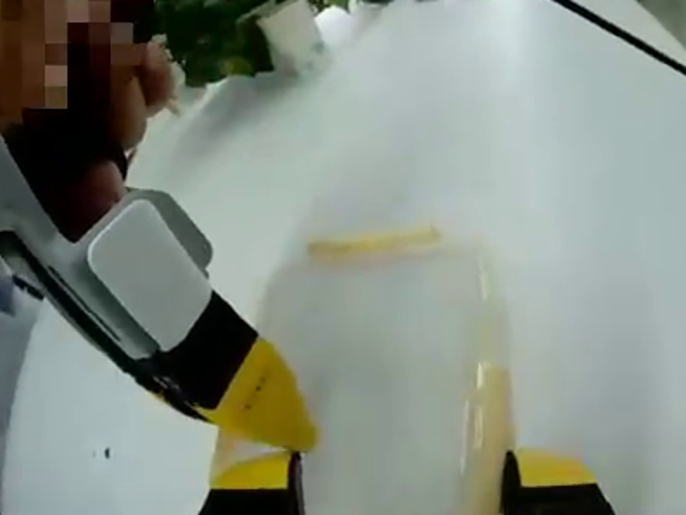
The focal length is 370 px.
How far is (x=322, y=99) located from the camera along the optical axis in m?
0.418

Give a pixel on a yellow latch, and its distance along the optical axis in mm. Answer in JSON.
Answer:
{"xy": [375, 241], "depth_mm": 255}

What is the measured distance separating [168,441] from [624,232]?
36.1 cm

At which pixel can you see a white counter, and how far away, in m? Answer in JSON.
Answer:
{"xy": [614, 199], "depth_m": 0.186}

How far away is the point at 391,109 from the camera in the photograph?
340mm

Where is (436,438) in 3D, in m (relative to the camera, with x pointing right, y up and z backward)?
(0.046, -0.092, -0.166)

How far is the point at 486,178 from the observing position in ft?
0.791

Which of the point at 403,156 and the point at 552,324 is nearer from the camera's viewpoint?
the point at 552,324

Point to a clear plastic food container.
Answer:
[386,441]

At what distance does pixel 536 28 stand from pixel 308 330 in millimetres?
417

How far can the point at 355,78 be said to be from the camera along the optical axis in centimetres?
41.3

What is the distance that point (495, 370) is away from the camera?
0.171 m

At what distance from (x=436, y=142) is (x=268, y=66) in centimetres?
33.4

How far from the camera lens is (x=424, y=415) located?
176 millimetres

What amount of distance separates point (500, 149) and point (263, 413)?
0.245 meters

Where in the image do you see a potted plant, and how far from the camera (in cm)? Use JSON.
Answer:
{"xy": [258, 0], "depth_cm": 40.1}

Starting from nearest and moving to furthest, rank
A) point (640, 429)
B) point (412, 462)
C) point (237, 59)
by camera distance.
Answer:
point (640, 429) → point (412, 462) → point (237, 59)

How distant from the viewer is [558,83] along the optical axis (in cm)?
26.3

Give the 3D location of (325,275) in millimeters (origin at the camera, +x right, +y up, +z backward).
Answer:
(-12, -13, -259)

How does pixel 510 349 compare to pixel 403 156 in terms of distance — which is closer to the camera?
pixel 510 349

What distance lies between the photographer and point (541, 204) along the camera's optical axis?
0.688ft
